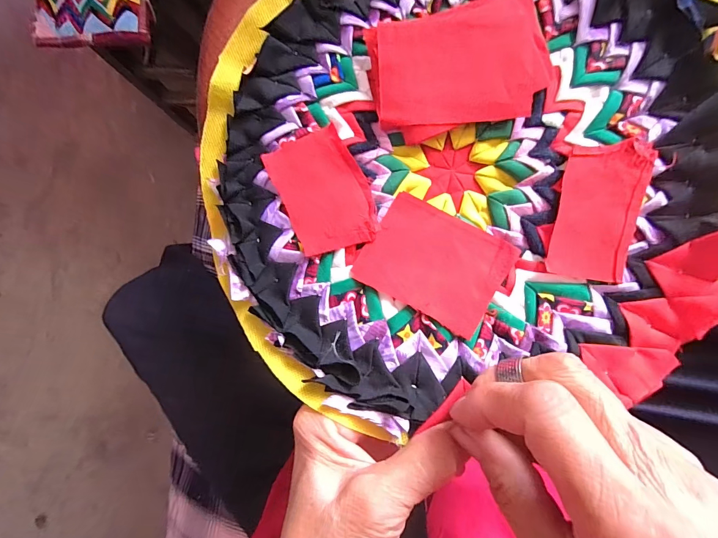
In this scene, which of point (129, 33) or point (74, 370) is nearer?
point (129, 33)

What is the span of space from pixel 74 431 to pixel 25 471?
0.813 feet

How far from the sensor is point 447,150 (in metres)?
0.203

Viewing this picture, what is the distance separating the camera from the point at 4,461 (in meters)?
1.183

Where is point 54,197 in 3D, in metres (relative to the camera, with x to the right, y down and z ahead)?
(-0.901, -0.211, 1.059)

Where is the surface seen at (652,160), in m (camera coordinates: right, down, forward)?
(0.146, -0.054, 0.178)

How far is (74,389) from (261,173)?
4.285 ft

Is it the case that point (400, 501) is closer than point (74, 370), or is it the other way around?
point (400, 501)

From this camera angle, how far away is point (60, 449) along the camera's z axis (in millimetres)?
1164

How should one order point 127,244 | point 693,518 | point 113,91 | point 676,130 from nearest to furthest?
1. point 693,518
2. point 676,130
3. point 113,91
4. point 127,244

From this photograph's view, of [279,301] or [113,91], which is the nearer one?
[279,301]

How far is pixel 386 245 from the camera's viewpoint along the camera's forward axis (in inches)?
7.70

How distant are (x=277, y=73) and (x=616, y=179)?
7.54 inches

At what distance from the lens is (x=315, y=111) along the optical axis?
208 millimetres

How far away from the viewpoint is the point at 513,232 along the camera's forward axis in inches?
7.59

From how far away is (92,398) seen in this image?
1119 millimetres

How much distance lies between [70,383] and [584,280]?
1423mm

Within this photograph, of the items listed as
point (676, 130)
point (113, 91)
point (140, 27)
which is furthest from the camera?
point (113, 91)

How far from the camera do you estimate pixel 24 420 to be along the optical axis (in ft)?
3.838

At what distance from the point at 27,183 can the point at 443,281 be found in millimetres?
1371

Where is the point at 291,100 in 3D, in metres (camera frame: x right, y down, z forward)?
(-0.039, -0.097, 0.206)

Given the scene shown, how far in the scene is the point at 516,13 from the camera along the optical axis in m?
0.183

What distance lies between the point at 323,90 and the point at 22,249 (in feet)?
4.396
